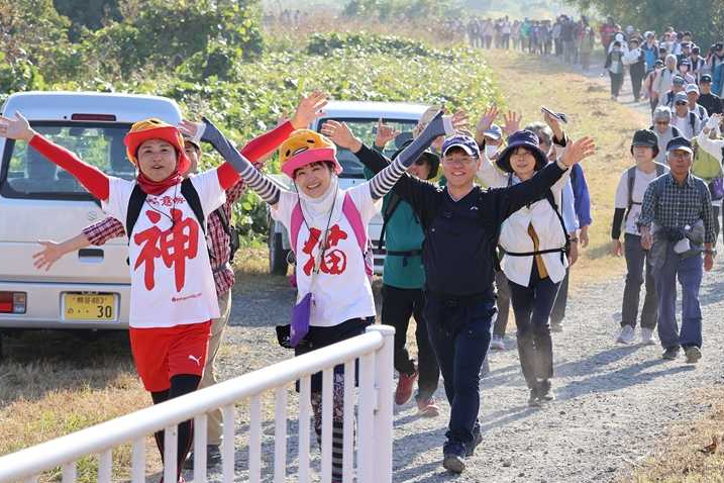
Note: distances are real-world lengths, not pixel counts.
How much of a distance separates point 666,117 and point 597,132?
1729 centimetres

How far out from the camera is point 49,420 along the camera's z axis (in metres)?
8.37

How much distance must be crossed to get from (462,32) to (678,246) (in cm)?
6040

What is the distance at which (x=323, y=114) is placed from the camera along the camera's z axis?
13.7 m

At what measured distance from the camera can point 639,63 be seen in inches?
1547

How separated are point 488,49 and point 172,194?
6258 cm

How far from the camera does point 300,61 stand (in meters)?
37.0

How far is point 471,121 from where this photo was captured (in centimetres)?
2543

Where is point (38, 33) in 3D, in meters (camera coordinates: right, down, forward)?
(-7.16, -4.60, 31.58)

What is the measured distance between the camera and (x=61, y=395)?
360 inches

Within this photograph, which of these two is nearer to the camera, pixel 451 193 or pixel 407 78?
pixel 451 193

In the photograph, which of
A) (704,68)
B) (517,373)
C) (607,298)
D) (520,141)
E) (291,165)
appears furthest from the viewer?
(704,68)

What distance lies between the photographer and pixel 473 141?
7.50m

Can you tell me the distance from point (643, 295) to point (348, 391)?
1058 centimetres

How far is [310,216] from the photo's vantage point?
673 cm

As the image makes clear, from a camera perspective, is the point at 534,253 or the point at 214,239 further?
the point at 534,253

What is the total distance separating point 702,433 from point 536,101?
3176 cm

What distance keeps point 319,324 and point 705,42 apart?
4328 cm

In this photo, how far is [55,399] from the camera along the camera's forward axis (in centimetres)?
902

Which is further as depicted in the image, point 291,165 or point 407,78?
point 407,78

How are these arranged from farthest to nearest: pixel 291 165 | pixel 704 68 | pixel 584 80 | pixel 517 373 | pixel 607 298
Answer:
pixel 584 80 > pixel 704 68 > pixel 607 298 > pixel 517 373 > pixel 291 165

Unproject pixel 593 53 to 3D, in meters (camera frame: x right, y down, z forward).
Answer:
(9.74, -7.93, 60.69)

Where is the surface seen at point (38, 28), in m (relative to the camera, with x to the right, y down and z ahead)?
(-7.20, -4.74, 31.75)
